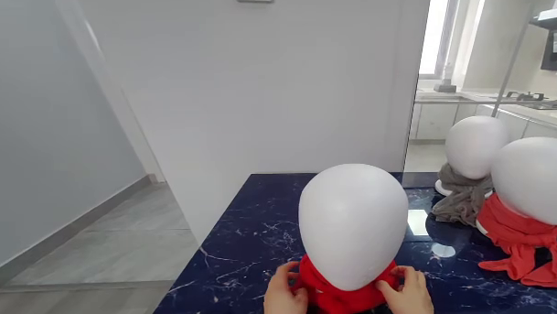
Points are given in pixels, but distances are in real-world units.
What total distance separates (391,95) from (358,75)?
0.389 feet

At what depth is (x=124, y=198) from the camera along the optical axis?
2.607 m

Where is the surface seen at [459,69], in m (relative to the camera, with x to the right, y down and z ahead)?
(1.876, -1.230, 2.782)

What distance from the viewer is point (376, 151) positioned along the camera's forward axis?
83.8cm

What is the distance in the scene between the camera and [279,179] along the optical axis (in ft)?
3.057

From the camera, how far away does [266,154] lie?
987mm

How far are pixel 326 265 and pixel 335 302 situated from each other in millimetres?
104

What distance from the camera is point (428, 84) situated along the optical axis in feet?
9.823

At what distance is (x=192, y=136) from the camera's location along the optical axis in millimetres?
1270

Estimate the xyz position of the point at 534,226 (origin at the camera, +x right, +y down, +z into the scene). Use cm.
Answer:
(50.4, 17.8, 44.5)

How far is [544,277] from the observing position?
0.378m

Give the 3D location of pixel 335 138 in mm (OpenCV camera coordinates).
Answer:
(173, -73, 865)

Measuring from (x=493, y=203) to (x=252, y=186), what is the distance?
2.178ft

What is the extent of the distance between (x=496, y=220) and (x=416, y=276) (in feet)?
0.895

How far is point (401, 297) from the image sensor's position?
339mm

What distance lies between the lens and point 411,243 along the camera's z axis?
54.3cm

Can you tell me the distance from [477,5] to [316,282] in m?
3.570

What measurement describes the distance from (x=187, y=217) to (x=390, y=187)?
1043 millimetres
